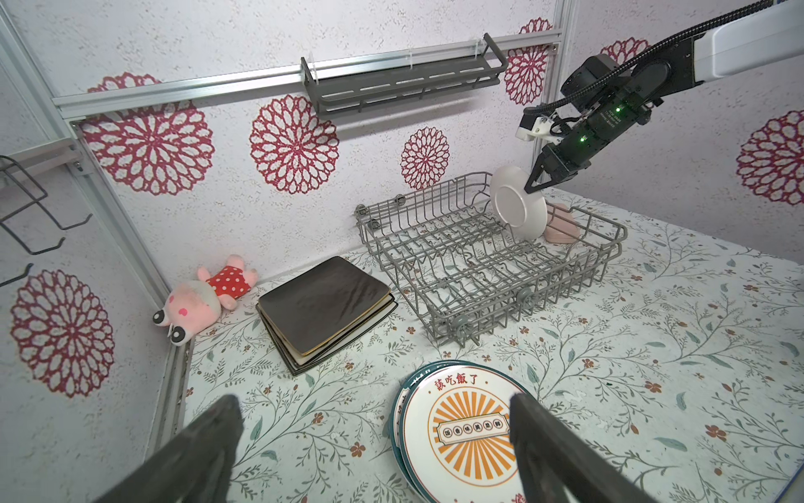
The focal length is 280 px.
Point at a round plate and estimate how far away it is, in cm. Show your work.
Location: (520, 208)
Edge pixels: (496, 170), (540, 235)
Size in pixels = sqrt((540 - 496)^2 + (235 - 170)^2) = 78 px
True size: about 16.9 cm
Distance from the camera = focal length * true size / size in pixels = 280 * 16.9 / 78 = 60.7 cm
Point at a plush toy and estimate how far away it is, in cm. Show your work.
Location: (191, 311)
Edge pixels: (191, 280), (219, 314)
Size in pixels = sqrt((219 - 191)^2 + (314 - 280)^2) = 44 px
True size: about 8.9 cm
Distance from the camera = focal length * true size / size in pixels = 280 * 8.9 / 44 = 56.6 cm
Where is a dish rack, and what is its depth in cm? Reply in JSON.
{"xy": [473, 276], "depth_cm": 62.0}
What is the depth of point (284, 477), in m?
0.360
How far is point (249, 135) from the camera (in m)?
0.617
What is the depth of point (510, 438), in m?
0.094
